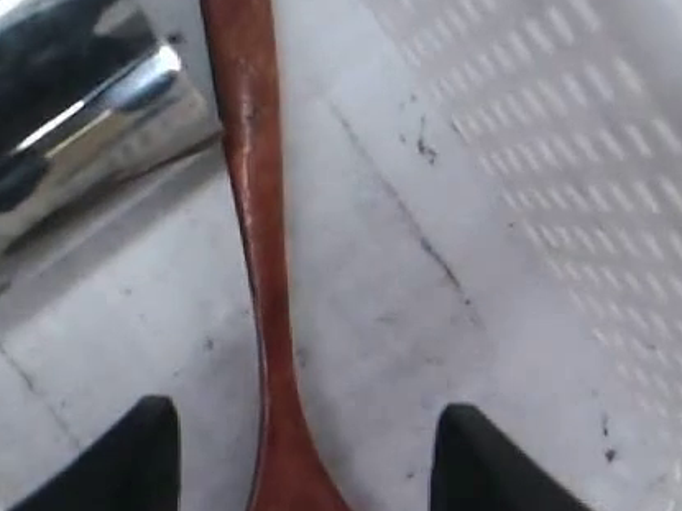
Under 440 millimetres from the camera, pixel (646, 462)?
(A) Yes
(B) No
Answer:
A
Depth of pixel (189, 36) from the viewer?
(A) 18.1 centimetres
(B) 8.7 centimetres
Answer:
A
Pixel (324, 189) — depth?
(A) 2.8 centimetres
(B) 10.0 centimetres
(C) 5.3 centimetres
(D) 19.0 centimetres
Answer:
D
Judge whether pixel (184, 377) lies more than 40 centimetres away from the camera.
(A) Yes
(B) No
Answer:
B
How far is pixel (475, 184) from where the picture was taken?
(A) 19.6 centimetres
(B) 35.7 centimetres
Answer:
A
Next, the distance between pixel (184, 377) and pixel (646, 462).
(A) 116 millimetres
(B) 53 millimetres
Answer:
A
